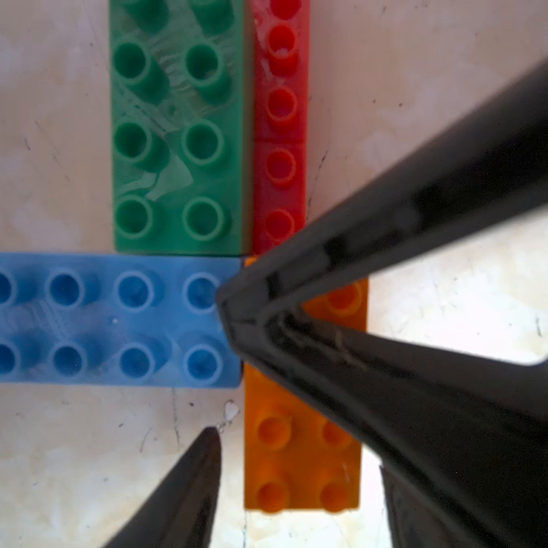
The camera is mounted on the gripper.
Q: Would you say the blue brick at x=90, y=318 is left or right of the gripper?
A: left
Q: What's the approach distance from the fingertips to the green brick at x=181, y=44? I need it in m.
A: 0.026
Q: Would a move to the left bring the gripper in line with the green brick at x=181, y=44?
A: yes
